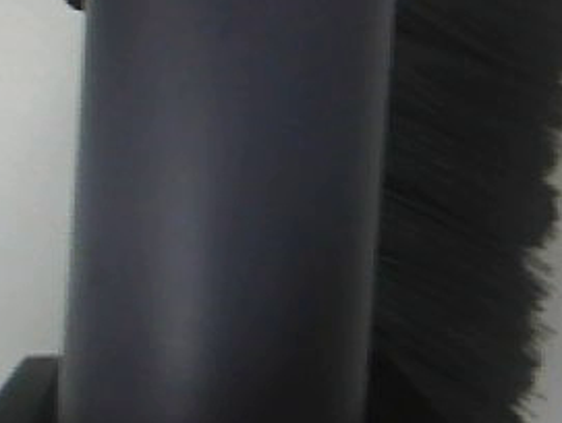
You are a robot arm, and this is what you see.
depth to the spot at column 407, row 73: 16.9cm
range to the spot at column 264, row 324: 9.1cm
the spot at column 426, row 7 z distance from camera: 16.8cm
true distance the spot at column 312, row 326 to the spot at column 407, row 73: 8.5cm
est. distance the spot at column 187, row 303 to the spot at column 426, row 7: 9.4cm
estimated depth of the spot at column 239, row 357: 9.0cm
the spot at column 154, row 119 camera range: 9.1cm
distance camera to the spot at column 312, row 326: 9.3cm
